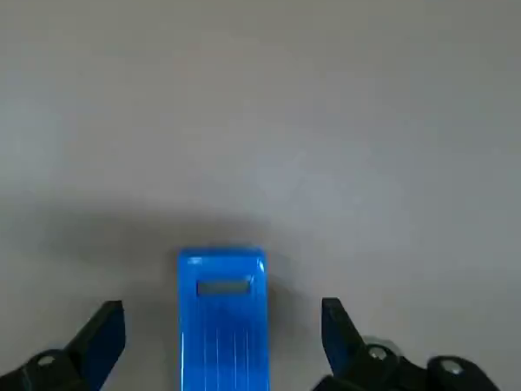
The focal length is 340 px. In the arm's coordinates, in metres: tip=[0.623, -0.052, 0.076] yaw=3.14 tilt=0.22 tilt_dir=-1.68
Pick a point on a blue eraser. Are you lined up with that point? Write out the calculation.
Blue eraser: pixel (222, 317)
Going straight down, the gripper lands at: (228, 286)
Offset right in the image ≈ -0.003 m
Offset up in the image ≈ -0.016 m
Image right, in the arm's axes = (cos(yaw), sin(yaw)) = (cos(3.14), sin(3.14)) = (-1.000, 0.002)
Image up, in the arm's axes = (-sin(yaw), cos(yaw)) = (-0.002, -1.000)
Move = offset right × image right + offset up × image up = -0.003 × (-1.000, 0.002) + (-0.016) × (-0.002, -1.000) = (0.003, 0.016) m
Goal = tip + move = (0.623, -0.052) + (0.003, 0.016) = (0.626, -0.036) m
Distance to move = √(0.003² + 0.016²) = 0.016 m
Lined up (within 0.02 m)? 0.016 < 0.02, so yes
